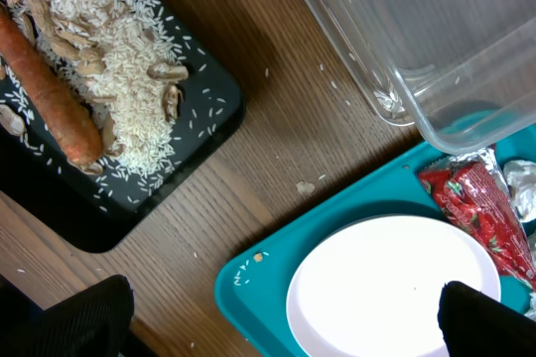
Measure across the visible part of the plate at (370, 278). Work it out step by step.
Real size ≈ 18.0 cm
Edges: (290, 286), (499, 286)
Size in the image = 499 - 290 = 209 px
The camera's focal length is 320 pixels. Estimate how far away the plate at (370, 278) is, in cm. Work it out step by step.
Depth = focal length · real size / size in the image = 320 · 18.0 / 209 = 27.6 cm
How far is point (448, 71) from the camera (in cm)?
23.3
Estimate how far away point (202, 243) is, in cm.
29.7
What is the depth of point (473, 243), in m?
0.261
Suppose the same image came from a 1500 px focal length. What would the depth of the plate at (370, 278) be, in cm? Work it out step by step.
Depth = focal length · real size / size in the image = 1500 · 18.0 / 209 = 129.2 cm
